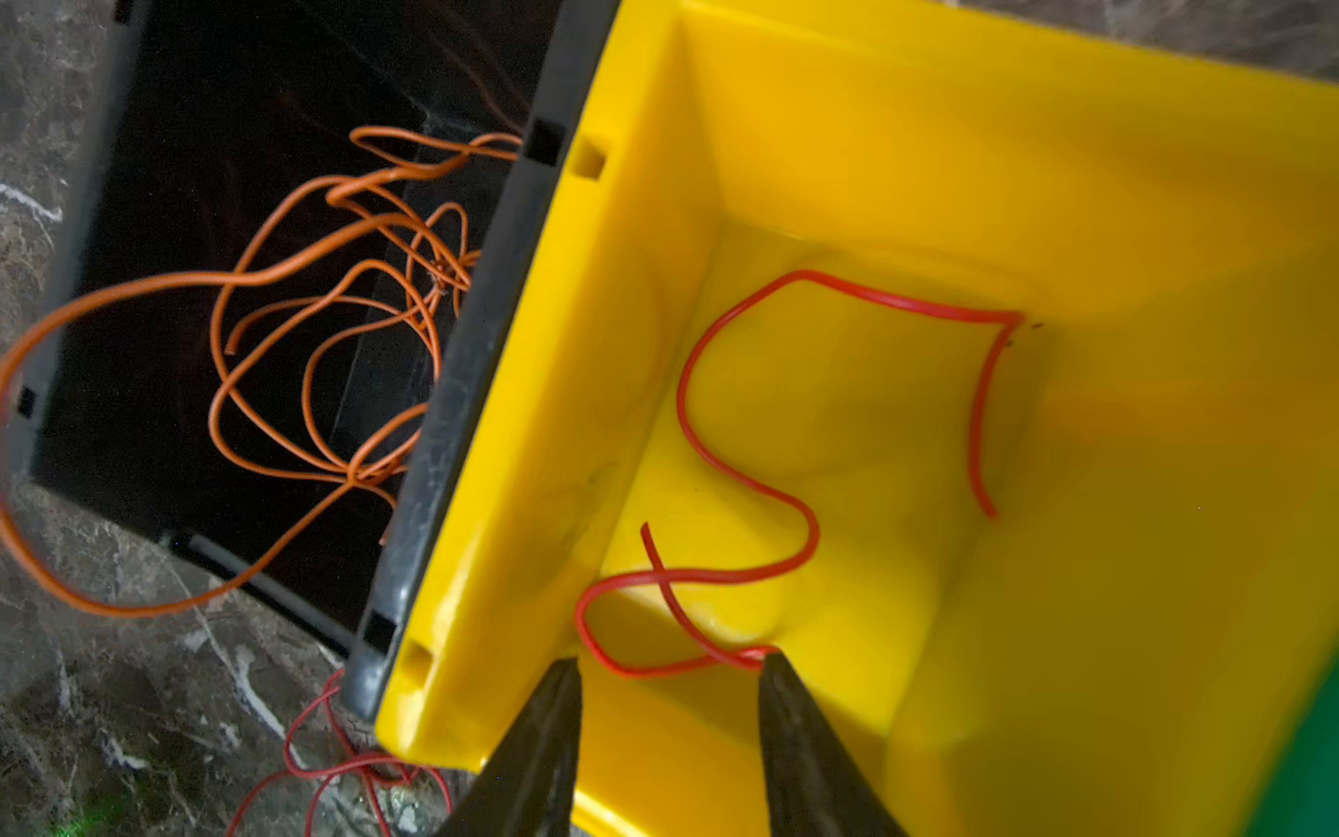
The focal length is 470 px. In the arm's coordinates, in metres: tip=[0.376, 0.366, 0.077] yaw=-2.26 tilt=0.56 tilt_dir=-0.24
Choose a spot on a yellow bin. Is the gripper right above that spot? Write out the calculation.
Yellow bin: pixel (1062, 669)
Where the gripper would land: (710, 589)
Gap right in the image ≈ 0.070 m
Gap up in the image ≈ 0.009 m (as if seen from straight overhead; perspective puts the point's pixel below the landing spot)
Image right, in the arm's axes = (cos(yaw), sin(yaw)) = (cos(-2.26), sin(-2.26)) = (-0.636, -0.772)
Image up, in the arm's axes = (-sin(yaw), cos(yaw)) = (0.772, -0.636)
Move = gap right · image right + gap up · image up = 0.070 · (-0.636, -0.772) + 0.009 · (0.772, -0.636) = (-0.038, -0.060) m
New position = tip + move = (0.376, 0.366) + (-0.038, -0.060) = (0.338, 0.306) m
Distance to move = √((-0.038)² + (-0.060)²) = 0.071 m
Lined up (within 0.02 m)? 0.071 ≥ 0.02, so no
